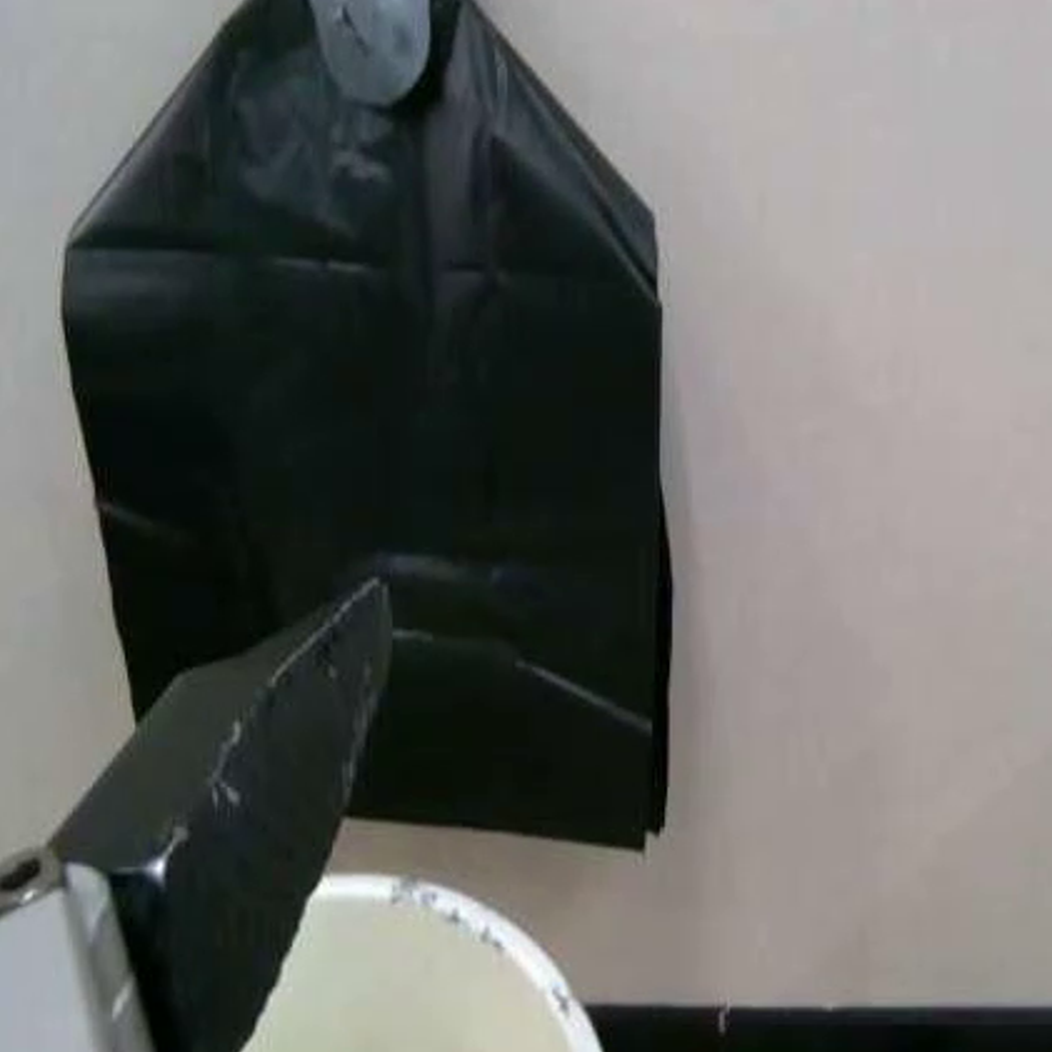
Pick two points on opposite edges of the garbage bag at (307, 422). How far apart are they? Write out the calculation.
Physical span ≈ 29.9 cm
Opposite edges: (84, 433), (658, 407)
Span in the image = √((658 - 84)² + (433 - 407)²) = 575 px
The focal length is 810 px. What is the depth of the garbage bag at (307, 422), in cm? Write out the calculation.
Distance from the camera = focal length × physical span / span in the image = 810 × 29.9 / 575 = 42.1 cm
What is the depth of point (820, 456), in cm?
48.5
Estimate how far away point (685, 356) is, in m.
0.473
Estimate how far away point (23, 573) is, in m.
0.529
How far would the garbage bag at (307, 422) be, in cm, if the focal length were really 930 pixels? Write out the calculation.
Distance from the camera = focal length × physical span / span in the image = 930 × 29.9 / 575 = 48.4 cm
